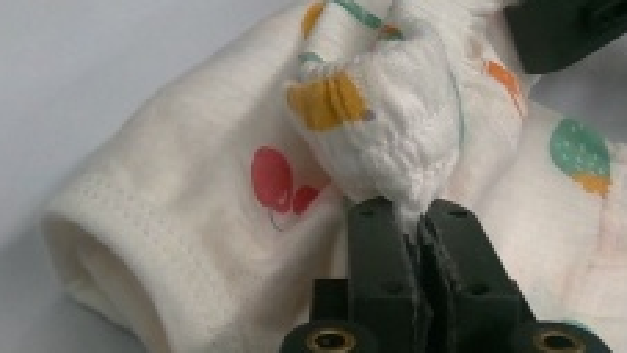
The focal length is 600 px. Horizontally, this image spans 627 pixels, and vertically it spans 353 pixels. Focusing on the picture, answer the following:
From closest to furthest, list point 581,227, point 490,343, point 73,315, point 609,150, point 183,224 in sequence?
1. point 490,343
2. point 183,224
3. point 73,315
4. point 581,227
5. point 609,150

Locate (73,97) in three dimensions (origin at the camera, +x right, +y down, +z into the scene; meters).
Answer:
(-0.060, -0.020, 0.156)

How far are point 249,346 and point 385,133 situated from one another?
3.9cm

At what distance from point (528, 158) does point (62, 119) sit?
0.14 m

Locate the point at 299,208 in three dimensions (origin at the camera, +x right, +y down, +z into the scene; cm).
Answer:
(-0.2, 0.5, 10.2)

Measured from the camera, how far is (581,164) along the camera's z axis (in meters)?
0.20

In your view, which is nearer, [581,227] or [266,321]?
[266,321]

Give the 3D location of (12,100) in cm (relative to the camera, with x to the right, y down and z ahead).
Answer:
(-7.2, -1.8, 15.0)

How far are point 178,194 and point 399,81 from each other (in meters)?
0.04

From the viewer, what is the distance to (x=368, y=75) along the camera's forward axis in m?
0.10

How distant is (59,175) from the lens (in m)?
0.14

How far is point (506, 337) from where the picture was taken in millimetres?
71

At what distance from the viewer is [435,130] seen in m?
0.10

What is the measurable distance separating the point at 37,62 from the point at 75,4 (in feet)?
0.09

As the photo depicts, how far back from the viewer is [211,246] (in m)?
0.09

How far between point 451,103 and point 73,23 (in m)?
0.11

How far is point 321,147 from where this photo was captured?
3.96 inches

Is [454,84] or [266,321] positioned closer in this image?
[266,321]

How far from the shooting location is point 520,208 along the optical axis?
178mm

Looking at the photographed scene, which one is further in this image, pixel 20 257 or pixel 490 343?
pixel 20 257

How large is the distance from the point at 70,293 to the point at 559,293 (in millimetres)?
123

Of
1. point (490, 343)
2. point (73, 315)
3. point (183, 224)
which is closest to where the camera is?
point (490, 343)

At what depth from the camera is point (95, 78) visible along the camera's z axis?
0.531 feet
